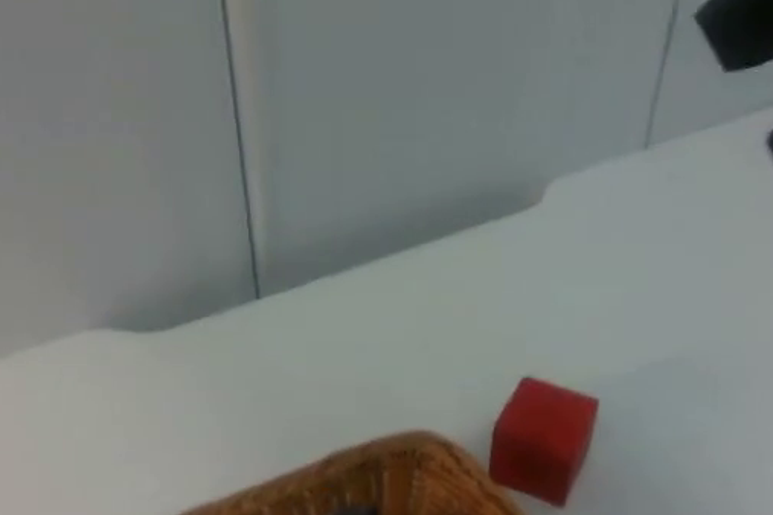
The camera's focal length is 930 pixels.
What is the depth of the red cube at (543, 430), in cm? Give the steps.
True size: about 6.5 cm
Opposite edges: (521, 490), (559, 387)
Apparent size = sqrt((559 - 521)^2 + (490 - 387)^2) = 110 px
Distance from the camera = focal length * true size / apparent size = 930 * 6.5 / 110 = 55.0 cm
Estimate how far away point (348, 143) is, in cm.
70.8
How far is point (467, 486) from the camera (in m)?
0.490
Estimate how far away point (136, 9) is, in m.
0.565
